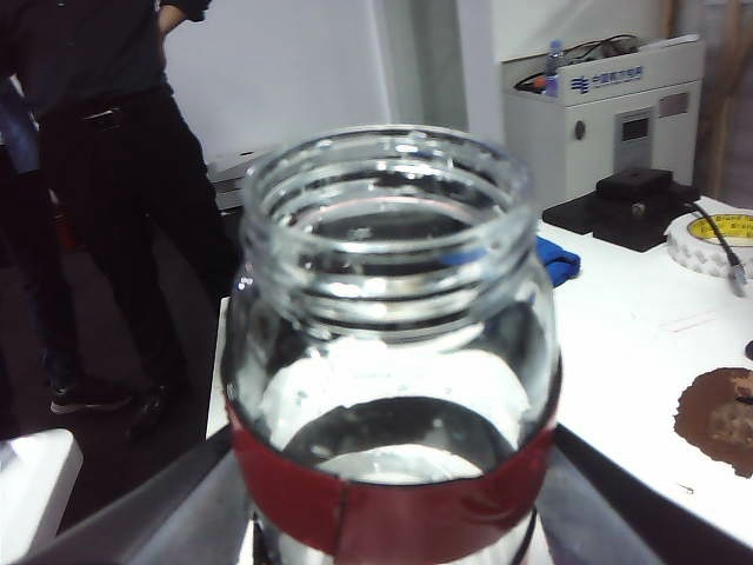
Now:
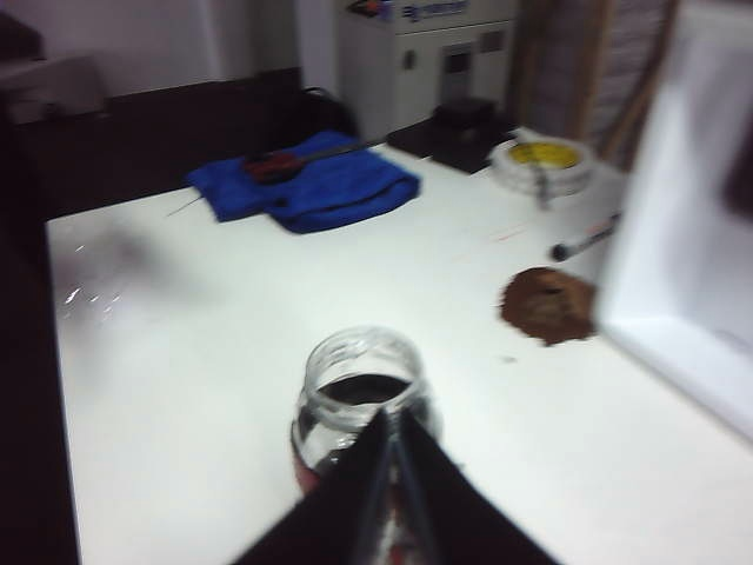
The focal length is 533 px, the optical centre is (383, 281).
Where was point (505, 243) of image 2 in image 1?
[684, 335]
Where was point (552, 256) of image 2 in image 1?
[748, 354]
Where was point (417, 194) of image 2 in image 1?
[575, 275]
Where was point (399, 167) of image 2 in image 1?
[554, 245]
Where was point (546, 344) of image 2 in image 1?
[737, 473]
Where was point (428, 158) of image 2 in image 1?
[590, 234]
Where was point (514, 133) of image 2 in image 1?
[698, 204]
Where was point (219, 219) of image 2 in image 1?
hidden
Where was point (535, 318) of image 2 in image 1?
[723, 435]
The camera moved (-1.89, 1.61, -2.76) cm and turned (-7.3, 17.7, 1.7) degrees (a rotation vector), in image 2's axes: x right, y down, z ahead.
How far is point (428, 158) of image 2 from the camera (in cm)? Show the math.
Same point in image 1: (590, 234)
Lens distortion: small
With the camera's turn undone = (590, 234) rotated by (7.3, -17.7, -1.7) degrees = (415, 166)
Shift in x = 415 - 428 = -13 px
Pixels from centre = 415 - 383 = 32 px
Depth = (focal length × move right - pixels from centre × move ahead) / shift = (533 × (-1.89) - 32 × (-2.76)) / (-13) = (-1007.37 - (-88.32)) / (-13) = -919.05 / (-13) = 70.7 cm
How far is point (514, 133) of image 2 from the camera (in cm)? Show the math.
Same point in image 1: (698, 204)
Lens distortion: small
With the camera's turn undone = (698, 204) rotated by (7.3, -17.7, -1.7) degrees = (507, 140)
Shift in x = 507 - 514 = -7 px, too small to triangulate
Depth by eye ≈ 72.9 cm
